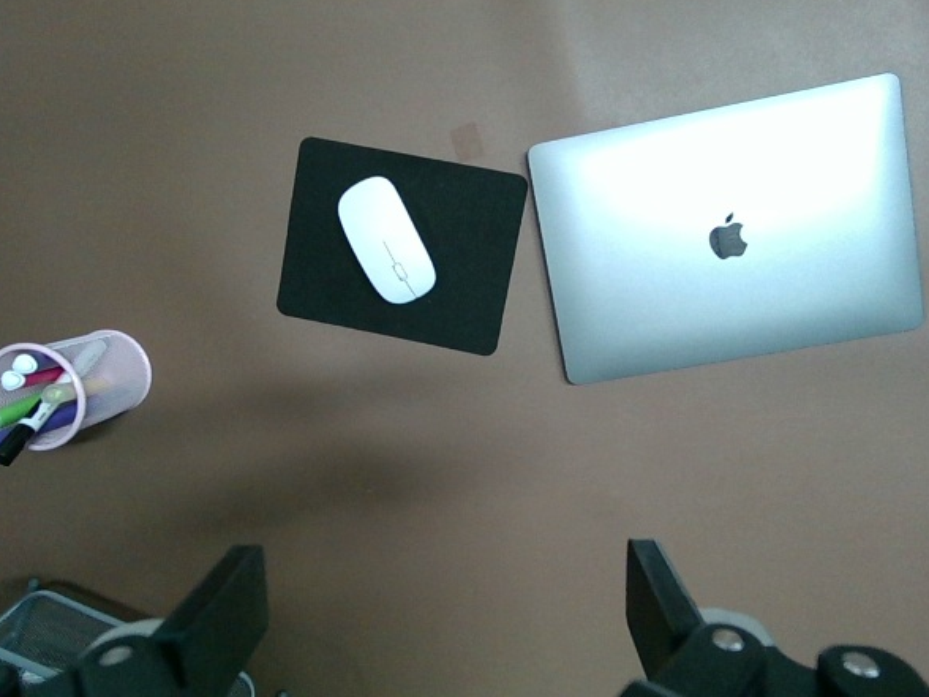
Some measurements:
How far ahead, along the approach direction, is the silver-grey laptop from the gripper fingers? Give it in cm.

In the pointing direction, the distance still to close between the jaws and the silver-grey laptop is 36 cm.

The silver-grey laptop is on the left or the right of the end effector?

Aligning the TCP with the silver-grey laptop requires a shift to the right.

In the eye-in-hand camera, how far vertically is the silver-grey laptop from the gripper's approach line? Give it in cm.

In the tool frame, the up-or-down offset from the tool line to the silver-grey laptop is 11 cm up.

